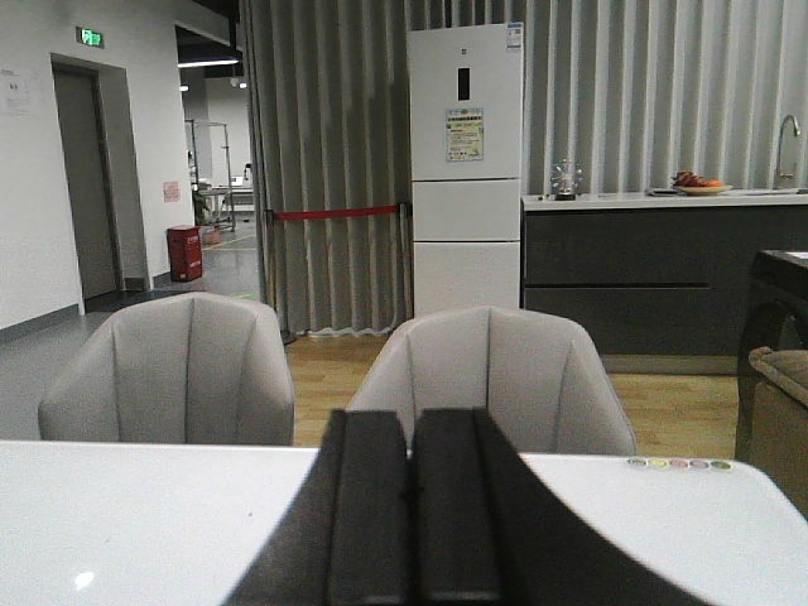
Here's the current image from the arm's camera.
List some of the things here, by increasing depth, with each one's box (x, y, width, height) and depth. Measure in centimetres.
1. beige upholstered chair: [348, 307, 287, 147]; 104.1 cm
2. beige upholstered chair: [39, 293, 255, 151]; 126.1 cm

